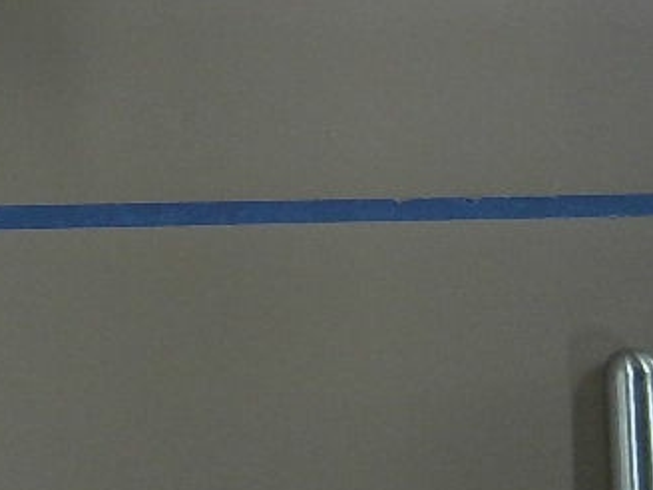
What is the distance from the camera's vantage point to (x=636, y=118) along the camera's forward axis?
0.41 m

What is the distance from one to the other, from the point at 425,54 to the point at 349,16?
0.120 feet

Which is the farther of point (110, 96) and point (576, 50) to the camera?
point (576, 50)

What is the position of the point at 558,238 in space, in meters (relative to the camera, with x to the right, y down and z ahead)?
(0.099, -0.003, 0.408)

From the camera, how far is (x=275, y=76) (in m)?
0.39

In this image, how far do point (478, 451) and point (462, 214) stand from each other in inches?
3.92

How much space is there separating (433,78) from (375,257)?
8.2cm

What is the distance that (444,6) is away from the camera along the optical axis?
0.40 metres

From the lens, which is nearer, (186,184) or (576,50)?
(186,184)

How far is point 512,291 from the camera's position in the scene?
15.94 inches

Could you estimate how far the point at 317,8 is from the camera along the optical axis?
0.39m

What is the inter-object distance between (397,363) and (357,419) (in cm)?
2.9

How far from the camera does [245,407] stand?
1.275 feet

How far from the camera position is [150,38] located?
383mm

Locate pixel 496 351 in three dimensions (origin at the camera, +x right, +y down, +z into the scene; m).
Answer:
(0.072, 0.045, 0.404)

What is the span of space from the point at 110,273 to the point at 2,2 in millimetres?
123

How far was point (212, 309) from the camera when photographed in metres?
0.39

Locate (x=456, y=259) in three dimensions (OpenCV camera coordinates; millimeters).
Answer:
(55, 6, 402)

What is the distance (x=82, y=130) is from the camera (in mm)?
379

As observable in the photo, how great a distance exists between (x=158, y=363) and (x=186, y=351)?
12mm
